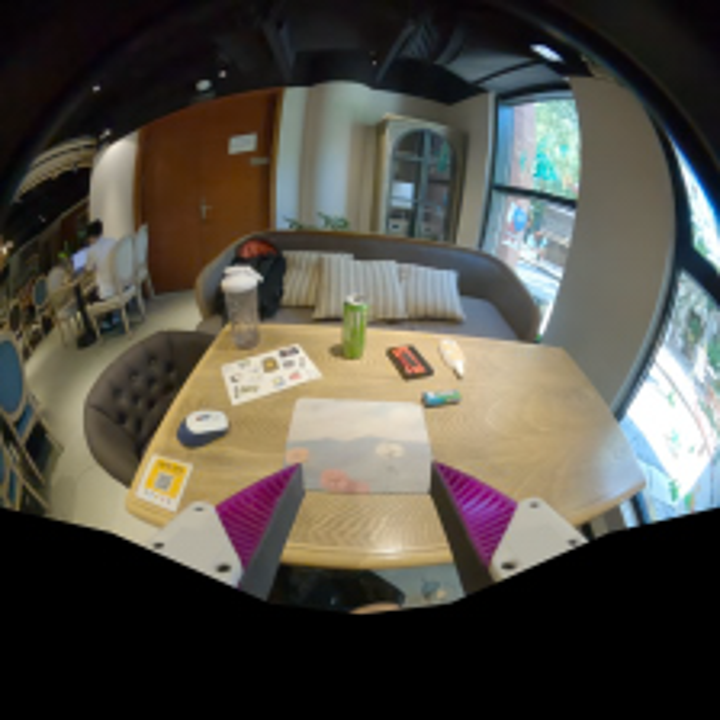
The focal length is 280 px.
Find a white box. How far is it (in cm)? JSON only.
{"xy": [361, 441], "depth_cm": 49.6}
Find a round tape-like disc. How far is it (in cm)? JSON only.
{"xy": [204, 425], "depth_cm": 45.4}
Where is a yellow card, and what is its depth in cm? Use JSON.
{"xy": [162, 483], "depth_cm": 36.4}
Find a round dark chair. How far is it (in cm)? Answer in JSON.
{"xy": [136, 387], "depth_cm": 71.6}
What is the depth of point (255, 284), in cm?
63.4
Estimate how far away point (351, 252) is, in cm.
165.0
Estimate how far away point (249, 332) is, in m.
0.69
